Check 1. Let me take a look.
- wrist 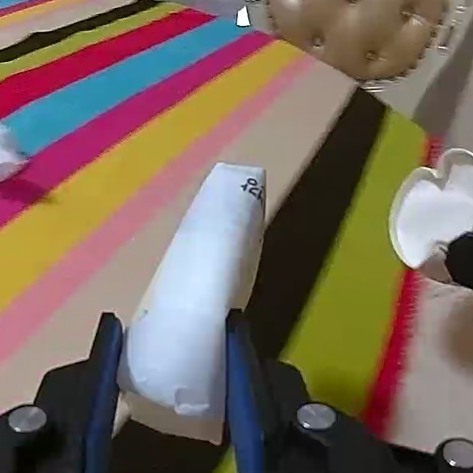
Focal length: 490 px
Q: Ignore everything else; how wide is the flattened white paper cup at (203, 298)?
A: about 2.5 cm
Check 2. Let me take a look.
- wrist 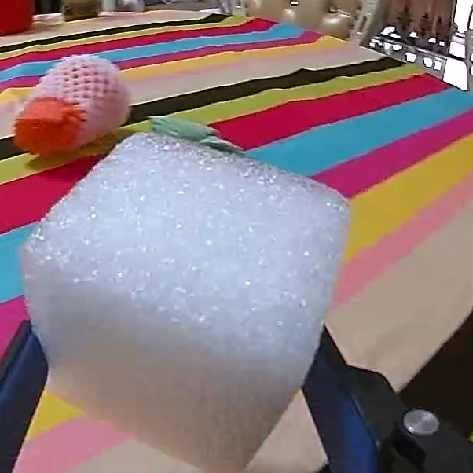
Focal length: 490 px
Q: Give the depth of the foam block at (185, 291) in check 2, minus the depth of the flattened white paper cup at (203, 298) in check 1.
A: -2.8 cm
